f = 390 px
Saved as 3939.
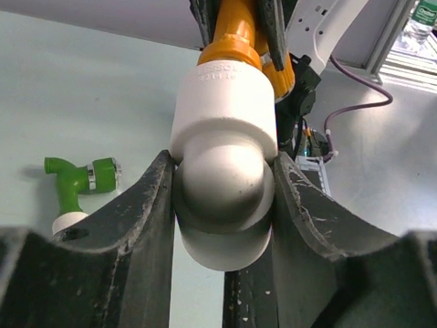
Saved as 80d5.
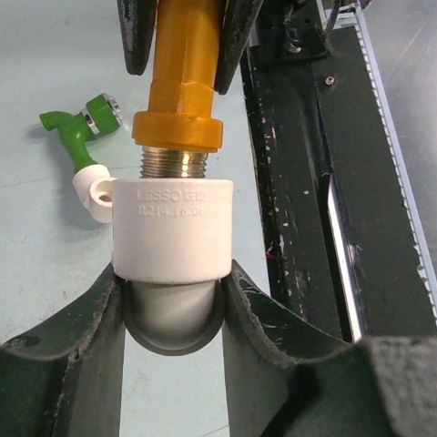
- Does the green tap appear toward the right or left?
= left
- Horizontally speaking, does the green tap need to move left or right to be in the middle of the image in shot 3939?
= right
